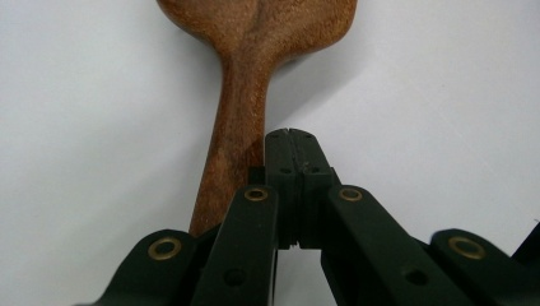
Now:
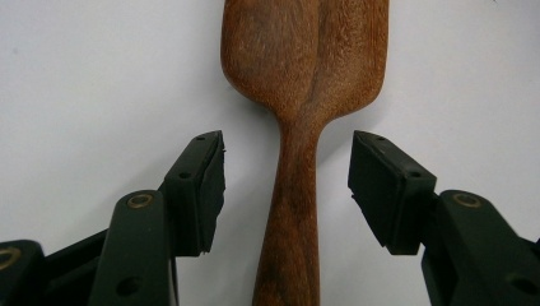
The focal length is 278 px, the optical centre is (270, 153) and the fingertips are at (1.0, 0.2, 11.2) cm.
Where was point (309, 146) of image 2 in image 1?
[254, 85]
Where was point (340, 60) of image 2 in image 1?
out of view
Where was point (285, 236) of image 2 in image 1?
[219, 196]
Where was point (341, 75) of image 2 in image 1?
[297, 0]
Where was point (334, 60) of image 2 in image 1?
out of view
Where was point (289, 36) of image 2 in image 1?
out of view
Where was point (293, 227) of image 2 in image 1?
[229, 185]
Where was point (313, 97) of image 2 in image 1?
[260, 24]
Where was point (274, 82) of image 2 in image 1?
[211, 5]
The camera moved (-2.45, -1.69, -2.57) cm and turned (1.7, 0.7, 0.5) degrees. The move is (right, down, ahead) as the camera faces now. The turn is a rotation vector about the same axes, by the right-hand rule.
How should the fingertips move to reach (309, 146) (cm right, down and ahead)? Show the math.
In image 1: (254, 85)
Lens distortion: small
With the camera's turn undone = (254, 85) rotated by (-1.7, -0.7, -0.5) degrees = (250, 94)
Disparity in x = 250 - 309 = -59 px
Pixels from centre = 250 - 270 = -20 px
Depth = (focal length * move right - pixels from centre * move ahead) / disparity = (278 * (-2.45) - (-20) * (-2.57)) / (-59) = (-681.1 - 51.4) / (-59) = -732.5 / (-59) = 12.4 cm
Right of the camera = (x - centre x) * depth / focal length = (309 - 270) * 12.4 / 278 = 1.7 cm
Down from the camera = (y - centre y) * depth / focal length = (146 - 153) * 12.4 / 278 = -0.3 cm
From the fingertips = (right, down, depth) - fingertips = (1.7, -0.3, 12.4) - (1.0, 0.2, 11.2) = (0.7, -0.5, 1.2) cm
Between the fingers? maybe
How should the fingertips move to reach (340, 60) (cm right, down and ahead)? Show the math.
In image 1: out of view, so can't triangulate
Depth by eye ~ 12.8 cm
Right of the camera = (x - centre x) * depth / focal length = (340 - 270) * 12.8 / 278 = 3.2 cm
Down from the camera = (y - centre y) * depth / focal length = (60 - 153) * 12.8 / 278 = -4.3 cm
From the fingertips = (right, down, depth) - fingertips = (3.2, -4.3, 12.8) - (1.0, 0.2, 11.2) = (2.2, -4.5, 1.6) cm
Between the fingers? no
